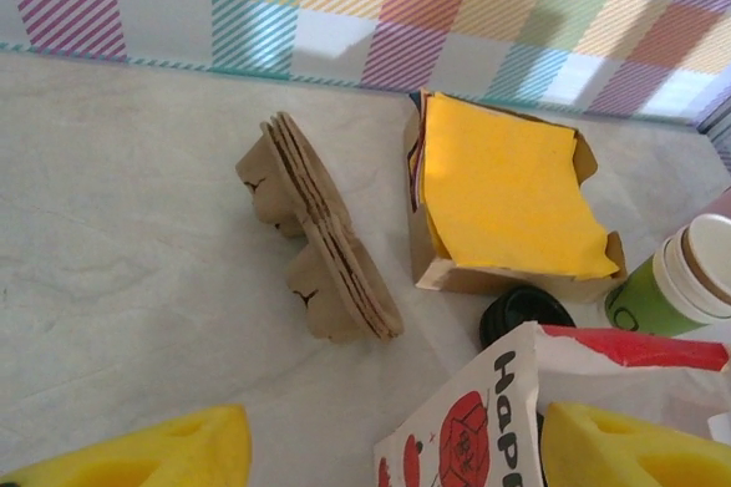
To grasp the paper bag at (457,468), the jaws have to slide right.
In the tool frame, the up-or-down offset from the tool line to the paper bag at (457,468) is 12 cm down.
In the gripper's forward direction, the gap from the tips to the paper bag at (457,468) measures 9 cm.
